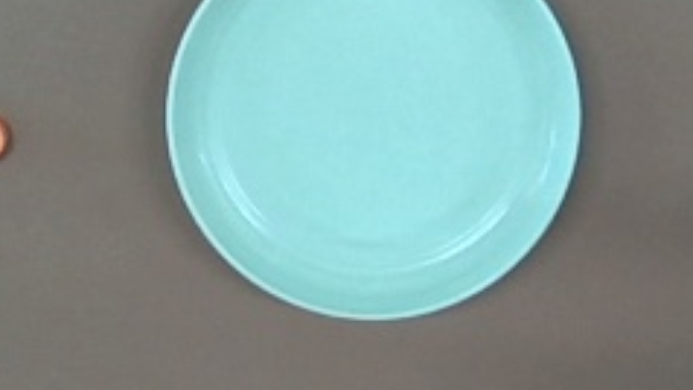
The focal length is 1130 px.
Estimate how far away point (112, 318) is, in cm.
59.5
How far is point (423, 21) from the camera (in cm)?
54.8
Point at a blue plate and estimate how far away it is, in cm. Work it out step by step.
Location: (374, 82)
Edges: (167, 116), (577, 116)
Size in pixels = 577 - 167 = 410 px
True size: about 19.8 cm
Depth = focal length * true size / size in pixels = 1130 * 19.8 / 410 = 54.6 cm
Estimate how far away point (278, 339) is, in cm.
59.7
